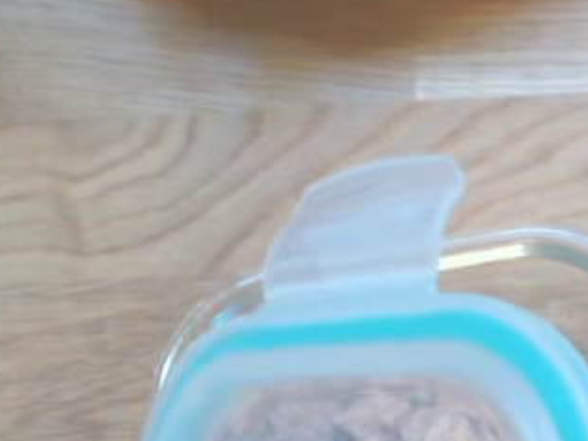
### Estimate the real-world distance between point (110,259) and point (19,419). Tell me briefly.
Measured in 3D, the distance from point (110,259) to point (19,419) is 5.3 cm.

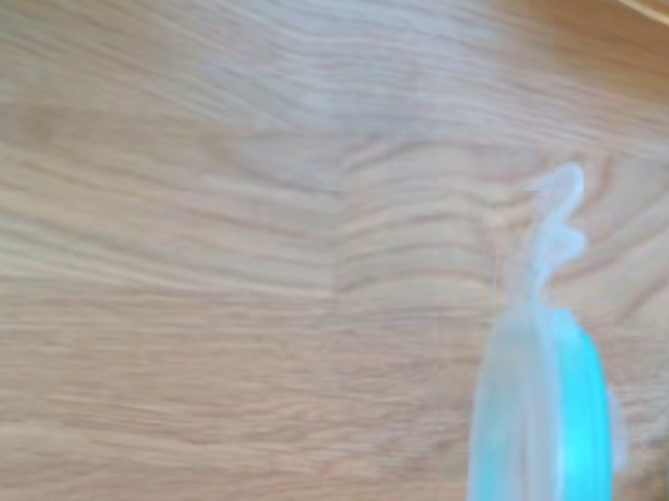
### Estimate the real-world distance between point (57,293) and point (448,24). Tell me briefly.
Measured in 3D, the distance from point (57,293) to point (448,24) is 14.3 cm.

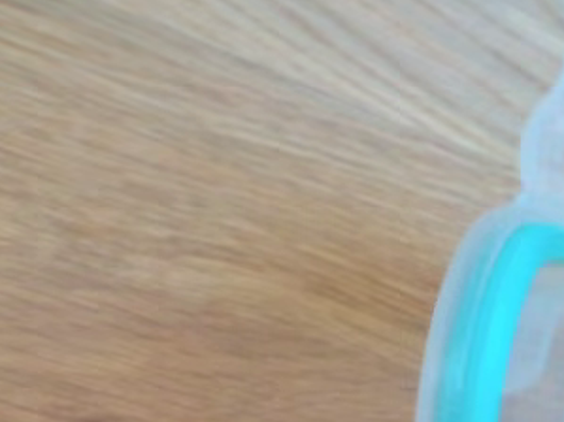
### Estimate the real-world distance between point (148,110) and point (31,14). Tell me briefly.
Measured in 3D, the distance from point (148,110) to point (31,14) is 2.9 cm.

